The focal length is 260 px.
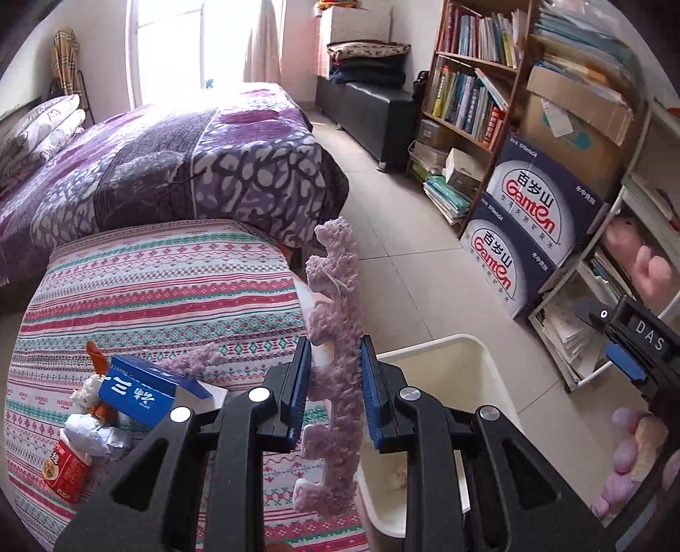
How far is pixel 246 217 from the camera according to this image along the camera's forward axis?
1.639 ft

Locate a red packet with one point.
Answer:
(68,471)

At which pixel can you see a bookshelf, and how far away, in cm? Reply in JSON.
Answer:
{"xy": [472, 85], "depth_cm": 66.9}

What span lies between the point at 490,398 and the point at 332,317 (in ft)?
1.034

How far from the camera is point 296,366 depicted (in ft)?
0.306

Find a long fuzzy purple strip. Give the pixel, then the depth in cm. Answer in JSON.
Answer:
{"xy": [340, 276], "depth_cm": 12.9}

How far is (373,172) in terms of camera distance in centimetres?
120.1

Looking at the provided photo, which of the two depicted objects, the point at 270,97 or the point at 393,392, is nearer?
the point at 393,392

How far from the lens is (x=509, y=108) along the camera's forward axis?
52.2cm

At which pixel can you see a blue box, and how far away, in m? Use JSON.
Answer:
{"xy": [140, 395], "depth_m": 0.186}

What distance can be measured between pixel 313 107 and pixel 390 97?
53.91 inches

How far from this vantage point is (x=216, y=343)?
0.287m

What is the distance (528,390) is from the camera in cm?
52.8

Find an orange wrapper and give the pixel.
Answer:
(96, 357)

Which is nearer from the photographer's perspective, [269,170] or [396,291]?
[269,170]

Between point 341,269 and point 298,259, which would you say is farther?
point 298,259

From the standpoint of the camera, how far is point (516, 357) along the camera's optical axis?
595 mm

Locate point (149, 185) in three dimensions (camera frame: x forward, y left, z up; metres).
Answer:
(0.410, 0.380, 0.195)

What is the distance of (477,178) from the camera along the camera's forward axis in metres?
0.786

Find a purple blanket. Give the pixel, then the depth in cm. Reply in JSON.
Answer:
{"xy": [191, 161], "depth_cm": 43.2}

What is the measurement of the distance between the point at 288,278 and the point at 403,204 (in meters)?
0.810

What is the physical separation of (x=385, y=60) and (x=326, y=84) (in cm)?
55.4

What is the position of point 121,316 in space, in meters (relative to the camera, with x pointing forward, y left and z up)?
(0.282, 0.309, -0.051)
